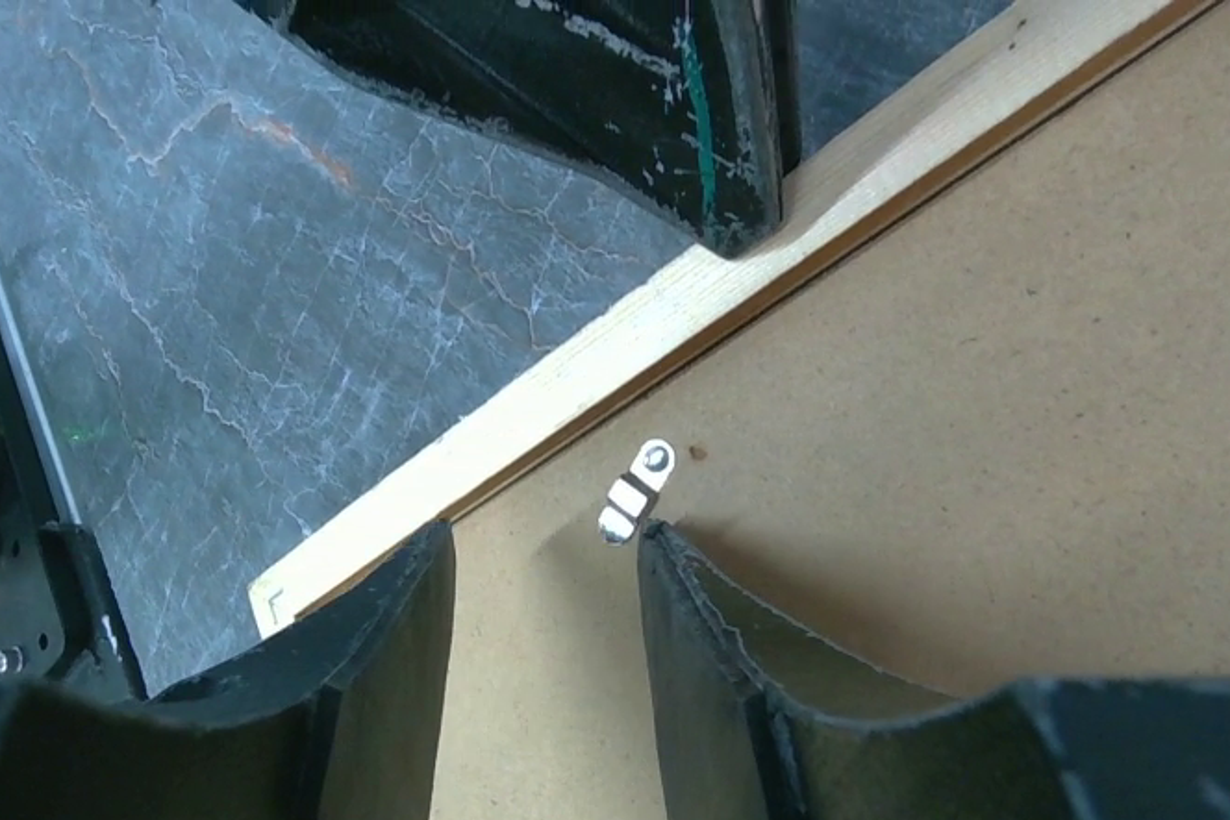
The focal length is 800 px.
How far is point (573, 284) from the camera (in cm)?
18.0
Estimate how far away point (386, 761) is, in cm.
8.3
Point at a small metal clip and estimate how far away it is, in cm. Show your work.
Pixel: (636, 489)
Edges: (605, 541), (665, 441)
Apparent span = sqrt((665 - 605)^2 + (541 - 441)^2) = 117 px
Actual span ≈ 2.3 cm
Distance from the camera = focal length * actual span / apparent span = 800 * 2.3 / 117 = 15.7 cm
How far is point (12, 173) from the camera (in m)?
0.34
